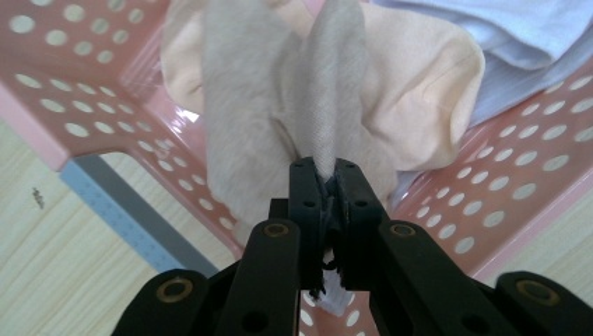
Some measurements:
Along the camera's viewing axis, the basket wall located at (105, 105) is 166mm out.
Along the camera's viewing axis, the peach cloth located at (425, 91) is 162mm out.
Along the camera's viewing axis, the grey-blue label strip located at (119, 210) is 119mm out.
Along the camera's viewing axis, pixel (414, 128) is 162mm out.
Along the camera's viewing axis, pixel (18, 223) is 221mm out.
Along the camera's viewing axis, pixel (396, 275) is 63mm out.
